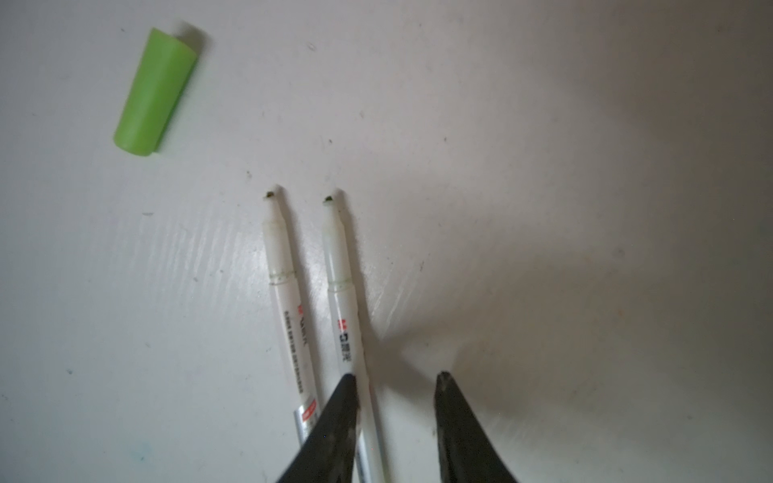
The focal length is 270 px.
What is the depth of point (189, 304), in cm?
11.0
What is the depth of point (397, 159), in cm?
9.3
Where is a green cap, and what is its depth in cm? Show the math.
Position in the image: (153, 91)
Opposite edges: (135, 155), (177, 35)
Size in pixels = √((177 - 135)² + (155 - 35)²) = 127 px
Actual size ≈ 4.2 cm
Depth = focal length × actual size / size in pixels = 270 × 4.2 / 127 = 8.9 cm
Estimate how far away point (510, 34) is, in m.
0.09
